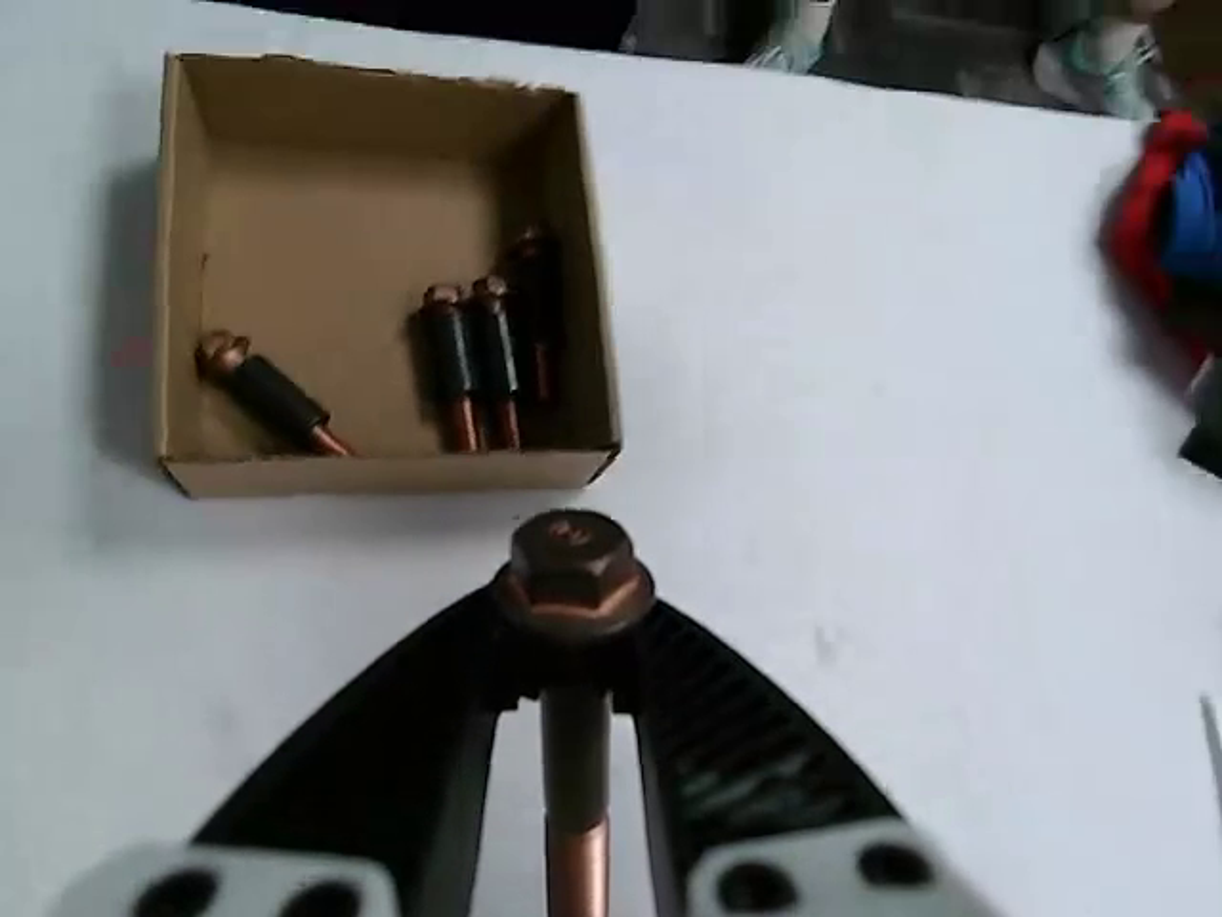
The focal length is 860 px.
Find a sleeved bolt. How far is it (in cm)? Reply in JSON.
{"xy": [266, 390], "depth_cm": 31.1}
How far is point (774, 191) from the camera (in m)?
0.416
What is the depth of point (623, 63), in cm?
41.5
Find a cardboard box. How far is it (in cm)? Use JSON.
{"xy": [583, 251], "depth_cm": 33.6}
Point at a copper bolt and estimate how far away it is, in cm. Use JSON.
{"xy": [571, 574], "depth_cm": 11.8}
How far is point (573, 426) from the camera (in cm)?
34.1
